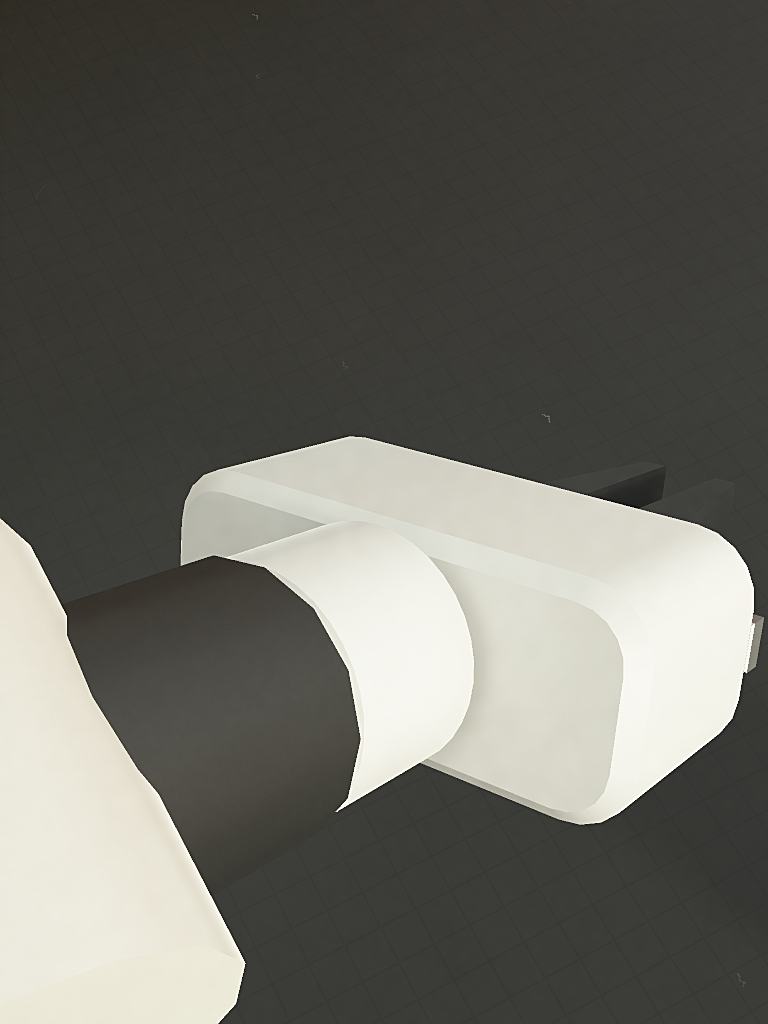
Q1. What is the distance between the surface at (x=217, y=885) and the surface at (x=397, y=604), measured point to point, in cm? A rough figure will do.
A1. 6 cm

Q2. What's the depth to the surface at (x=217, y=885), in cm? A rough figure will do.
A2. 22 cm

Q3. how far away is the surface at (x=397, y=604) from the camera in this shot
Use cm. A rough figure will do.
A3. 25 cm

Q4. Distance from the surface at (x=143, y=887) to the surface at (x=80, y=718), in cm? A rough figure will do.
A4. 3 cm

Q5. Which is closer: the surface at (x=453, y=284), the surface at (x=79, y=1000)?
A5. The surface at (x=79, y=1000)

